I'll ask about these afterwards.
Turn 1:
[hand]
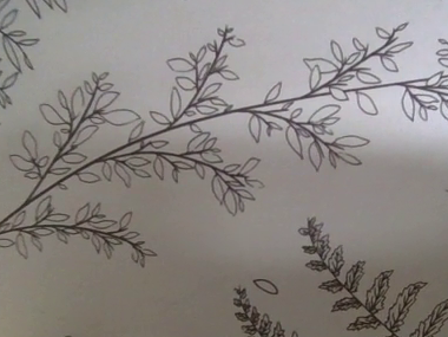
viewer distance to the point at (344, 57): 8.8 cm.
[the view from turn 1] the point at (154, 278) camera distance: 9.4 cm.
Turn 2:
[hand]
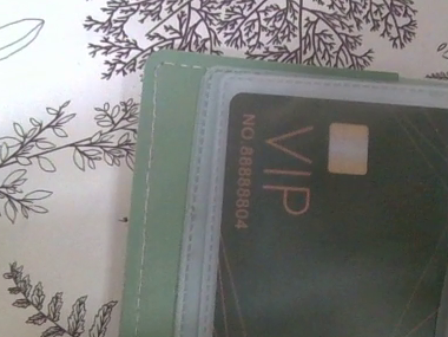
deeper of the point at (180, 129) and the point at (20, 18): The point at (20, 18).
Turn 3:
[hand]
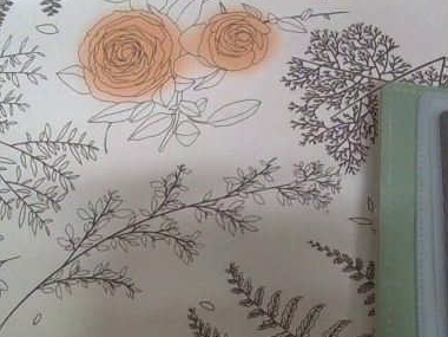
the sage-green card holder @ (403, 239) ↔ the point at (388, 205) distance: 1.3 cm.
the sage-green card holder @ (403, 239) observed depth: 14.9 cm.
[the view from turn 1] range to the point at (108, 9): 9.4 cm.
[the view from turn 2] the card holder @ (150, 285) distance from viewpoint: 9.8 cm.
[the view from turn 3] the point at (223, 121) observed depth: 17.2 cm.
